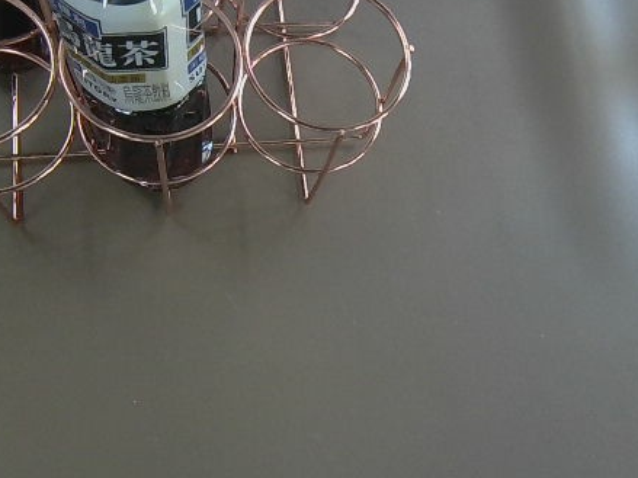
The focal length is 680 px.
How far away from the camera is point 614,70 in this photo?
516 mm

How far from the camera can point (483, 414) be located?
0.428m

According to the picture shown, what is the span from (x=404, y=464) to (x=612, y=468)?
0.457 ft

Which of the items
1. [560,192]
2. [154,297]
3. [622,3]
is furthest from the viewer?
[622,3]

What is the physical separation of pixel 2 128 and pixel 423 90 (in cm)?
28.0

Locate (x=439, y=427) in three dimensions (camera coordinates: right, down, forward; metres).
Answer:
(0.075, 0.117, 0.421)

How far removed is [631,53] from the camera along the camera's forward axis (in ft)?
1.718

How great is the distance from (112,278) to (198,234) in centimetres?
5.7

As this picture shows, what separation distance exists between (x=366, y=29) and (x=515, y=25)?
0.387 feet

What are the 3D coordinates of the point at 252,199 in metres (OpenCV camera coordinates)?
(-0.043, -0.025, 0.437)

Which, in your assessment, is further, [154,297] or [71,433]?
[154,297]

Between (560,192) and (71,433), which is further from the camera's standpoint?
(560,192)

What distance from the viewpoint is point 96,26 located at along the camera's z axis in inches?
10.41

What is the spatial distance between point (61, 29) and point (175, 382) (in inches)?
8.22

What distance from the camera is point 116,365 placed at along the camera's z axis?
39.7 centimetres

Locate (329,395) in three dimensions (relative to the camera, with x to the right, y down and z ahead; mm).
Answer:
(6, 96, 414)

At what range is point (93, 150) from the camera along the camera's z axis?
36.7cm

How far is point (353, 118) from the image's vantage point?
0.466 meters

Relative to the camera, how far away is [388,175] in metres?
0.459

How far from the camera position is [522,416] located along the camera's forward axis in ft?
1.418

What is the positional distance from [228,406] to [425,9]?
0.316m

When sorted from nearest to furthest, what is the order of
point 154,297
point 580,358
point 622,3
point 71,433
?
point 71,433
point 154,297
point 580,358
point 622,3

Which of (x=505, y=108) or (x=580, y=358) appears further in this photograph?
(x=505, y=108)
